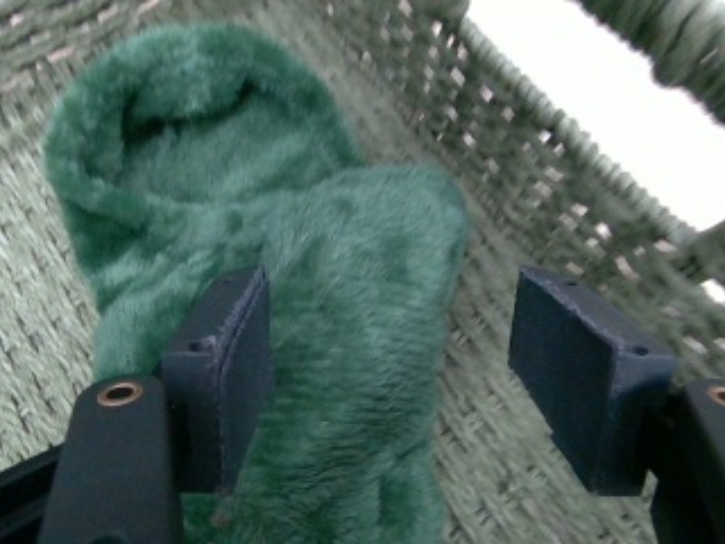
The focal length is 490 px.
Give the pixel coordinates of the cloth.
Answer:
(322, 282)

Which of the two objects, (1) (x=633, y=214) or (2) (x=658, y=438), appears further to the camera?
(1) (x=633, y=214)

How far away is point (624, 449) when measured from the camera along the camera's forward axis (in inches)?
2.86

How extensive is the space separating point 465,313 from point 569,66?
120 millimetres

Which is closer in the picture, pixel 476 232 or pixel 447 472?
pixel 447 472

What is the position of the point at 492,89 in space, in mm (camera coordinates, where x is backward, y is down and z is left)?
(-146, -54, -38)

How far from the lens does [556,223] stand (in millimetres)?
163

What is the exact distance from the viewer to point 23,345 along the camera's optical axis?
18.8cm

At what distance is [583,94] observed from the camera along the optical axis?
8.29 inches

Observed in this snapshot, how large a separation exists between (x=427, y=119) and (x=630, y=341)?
14.2 cm

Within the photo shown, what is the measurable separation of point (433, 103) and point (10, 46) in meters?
0.184

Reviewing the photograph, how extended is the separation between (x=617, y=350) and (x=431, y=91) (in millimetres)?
134

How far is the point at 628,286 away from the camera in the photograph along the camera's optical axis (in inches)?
5.98

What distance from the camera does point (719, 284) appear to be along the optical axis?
117 mm

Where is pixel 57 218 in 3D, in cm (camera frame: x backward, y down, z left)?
(-20.4, -2.3, 12.9)

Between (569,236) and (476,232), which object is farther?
(476,232)

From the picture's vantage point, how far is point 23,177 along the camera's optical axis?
21.1 centimetres

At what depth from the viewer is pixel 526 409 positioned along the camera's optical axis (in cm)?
17.4
